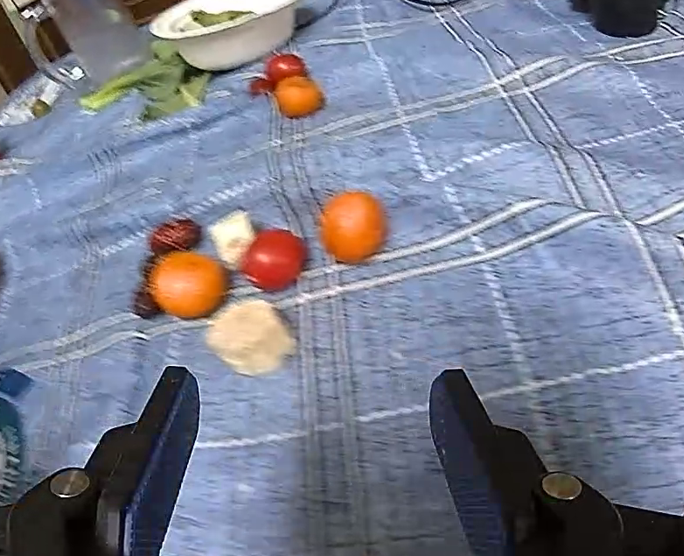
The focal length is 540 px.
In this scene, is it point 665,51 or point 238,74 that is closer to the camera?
point 665,51

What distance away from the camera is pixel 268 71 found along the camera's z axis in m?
0.41

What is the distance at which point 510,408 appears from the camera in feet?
0.63

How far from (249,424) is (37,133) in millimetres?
508

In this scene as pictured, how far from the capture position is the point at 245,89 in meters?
0.43

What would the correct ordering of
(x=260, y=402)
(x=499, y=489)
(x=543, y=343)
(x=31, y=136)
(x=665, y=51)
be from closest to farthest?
(x=499, y=489)
(x=543, y=343)
(x=260, y=402)
(x=665, y=51)
(x=31, y=136)

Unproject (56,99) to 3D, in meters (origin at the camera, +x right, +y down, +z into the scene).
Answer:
(-0.373, -0.230, 0.603)

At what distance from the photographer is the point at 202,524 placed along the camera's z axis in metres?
0.20

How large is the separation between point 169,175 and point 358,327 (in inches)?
8.52

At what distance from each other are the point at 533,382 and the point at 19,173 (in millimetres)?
506

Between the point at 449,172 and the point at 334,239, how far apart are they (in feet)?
0.26

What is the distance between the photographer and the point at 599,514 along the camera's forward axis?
70mm

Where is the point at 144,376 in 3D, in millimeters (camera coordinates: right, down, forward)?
(-99, 51, 257)

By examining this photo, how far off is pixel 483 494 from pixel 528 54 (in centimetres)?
35.3

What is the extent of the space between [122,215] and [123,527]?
1.045ft

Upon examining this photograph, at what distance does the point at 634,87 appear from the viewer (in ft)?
0.96

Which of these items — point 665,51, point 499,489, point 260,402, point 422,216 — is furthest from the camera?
point 665,51

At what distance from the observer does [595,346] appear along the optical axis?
19.8 centimetres

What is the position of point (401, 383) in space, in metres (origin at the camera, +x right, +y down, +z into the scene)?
(0.024, 0.043, 0.216)

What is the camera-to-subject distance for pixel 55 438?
24.4 cm

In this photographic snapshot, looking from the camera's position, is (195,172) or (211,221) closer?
(211,221)

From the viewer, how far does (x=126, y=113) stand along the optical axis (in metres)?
0.49
